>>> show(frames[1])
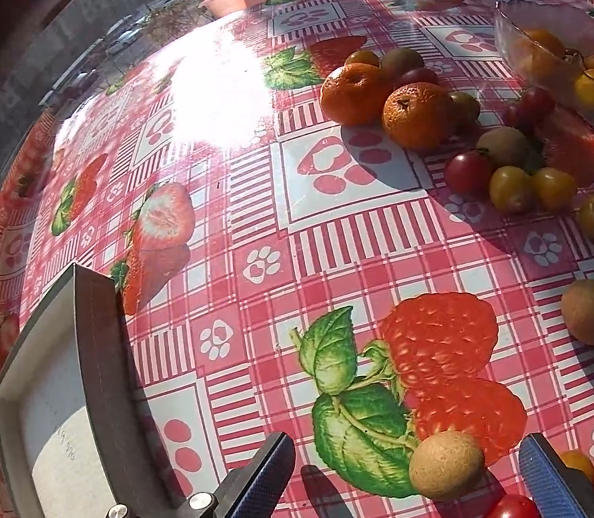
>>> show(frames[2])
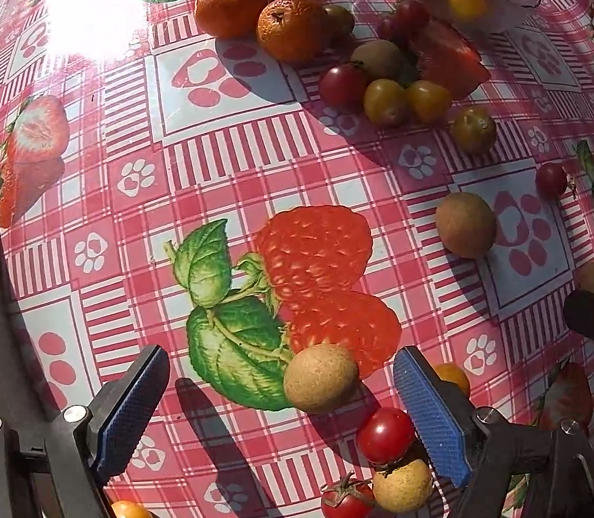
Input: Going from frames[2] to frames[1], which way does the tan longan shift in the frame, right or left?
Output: right
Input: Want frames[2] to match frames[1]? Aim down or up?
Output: up
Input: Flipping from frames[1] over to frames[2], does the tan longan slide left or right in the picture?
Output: left
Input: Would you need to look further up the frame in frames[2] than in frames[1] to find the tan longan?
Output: yes
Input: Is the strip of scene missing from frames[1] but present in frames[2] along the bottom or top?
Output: bottom
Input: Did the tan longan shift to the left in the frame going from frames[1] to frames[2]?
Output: yes
